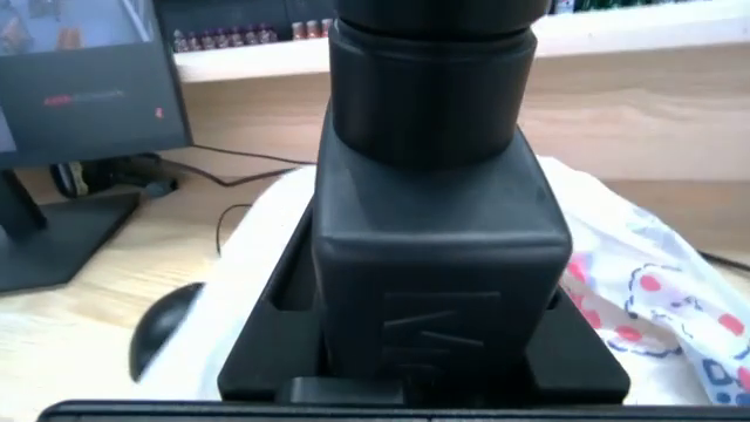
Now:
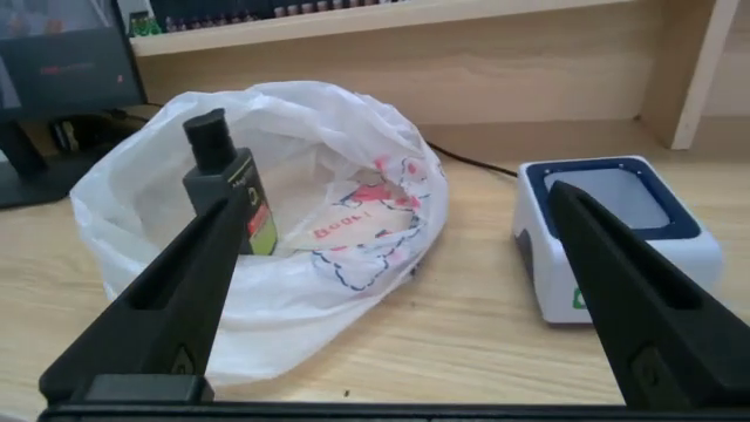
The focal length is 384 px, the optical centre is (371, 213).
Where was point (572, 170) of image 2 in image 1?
out of view
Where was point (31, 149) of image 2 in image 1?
[25, 202]
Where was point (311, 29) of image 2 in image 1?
hidden
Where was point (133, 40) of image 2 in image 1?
[177, 59]
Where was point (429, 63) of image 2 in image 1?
[582, 100]
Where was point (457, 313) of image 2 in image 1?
out of view
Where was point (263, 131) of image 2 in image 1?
hidden
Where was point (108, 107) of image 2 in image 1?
[139, 152]
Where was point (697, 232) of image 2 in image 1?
out of view
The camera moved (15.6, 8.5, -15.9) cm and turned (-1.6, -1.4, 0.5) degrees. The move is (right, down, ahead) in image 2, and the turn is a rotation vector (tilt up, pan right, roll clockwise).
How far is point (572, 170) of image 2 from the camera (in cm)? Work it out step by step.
Match in image 1: out of view, so can't triangulate
Estimated depth ≈ 29.6 cm
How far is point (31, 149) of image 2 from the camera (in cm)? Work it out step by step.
Match in image 1: (25, 202)
Lens distortion: small
Without the rotation = (25, 202) rotated by (1.6, 1.4, -0.5) degrees = (41, 195)
Parallax in y = 195 − 149 = 46 px
Pixels from centre = 195 − 213 = -18 px
Depth = (focal length × move down − pixels from centre × move ahead) / parallax = (384 × 8.5 − (-18) × (-15.9)) / 46 = (3264 − 286.2) / 46 = 2977.8 / 46 = 64.7 cm
